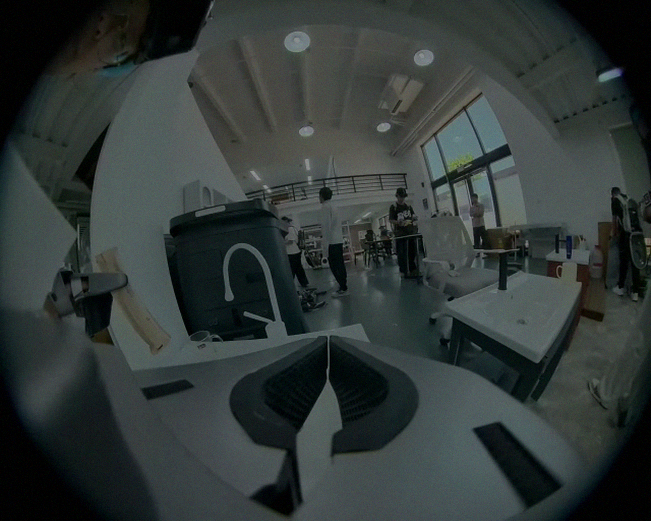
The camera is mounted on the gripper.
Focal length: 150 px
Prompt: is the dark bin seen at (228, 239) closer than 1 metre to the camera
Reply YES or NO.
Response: YES

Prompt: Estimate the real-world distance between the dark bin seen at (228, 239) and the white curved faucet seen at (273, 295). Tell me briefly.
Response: 0.38 metres or so.

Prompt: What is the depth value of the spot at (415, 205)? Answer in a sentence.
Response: It's about 5.43 metres away.

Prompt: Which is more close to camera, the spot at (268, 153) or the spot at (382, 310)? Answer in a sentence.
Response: Pretty sure it's the spot at (382, 310).

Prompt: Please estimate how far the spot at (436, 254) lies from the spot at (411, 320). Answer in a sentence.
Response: That's roughly 0.66 metres.

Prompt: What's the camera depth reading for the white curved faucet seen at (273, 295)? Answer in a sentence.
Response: It's 0.39 metres away.

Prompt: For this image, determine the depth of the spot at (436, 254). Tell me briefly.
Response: About 1.04 metres from the camera.

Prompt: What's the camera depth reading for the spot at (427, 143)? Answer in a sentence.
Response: The spot at (427, 143) sits about 4.12 metres away.

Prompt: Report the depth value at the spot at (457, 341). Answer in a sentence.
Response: It's about 0.49 metres away.

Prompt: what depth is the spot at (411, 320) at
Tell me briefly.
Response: 1.30 metres or so.

